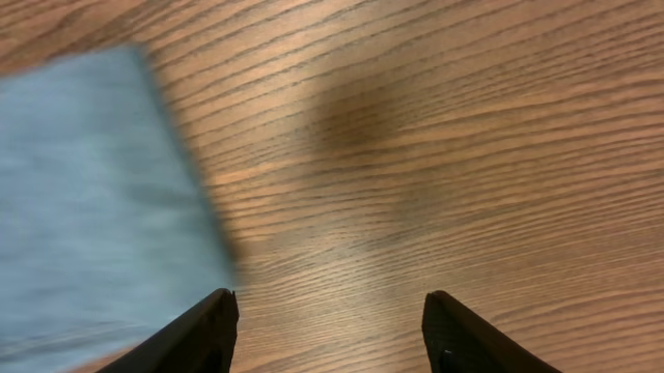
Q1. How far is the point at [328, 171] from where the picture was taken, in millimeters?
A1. Around 228mm.

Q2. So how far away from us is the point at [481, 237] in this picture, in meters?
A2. Around 0.242m.

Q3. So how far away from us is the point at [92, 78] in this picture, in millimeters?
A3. Around 211mm.

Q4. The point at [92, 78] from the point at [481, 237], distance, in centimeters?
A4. Around 28.2cm.

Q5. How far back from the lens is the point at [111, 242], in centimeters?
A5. Around 25.2cm.

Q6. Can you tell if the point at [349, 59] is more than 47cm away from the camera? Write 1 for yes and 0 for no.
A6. 0

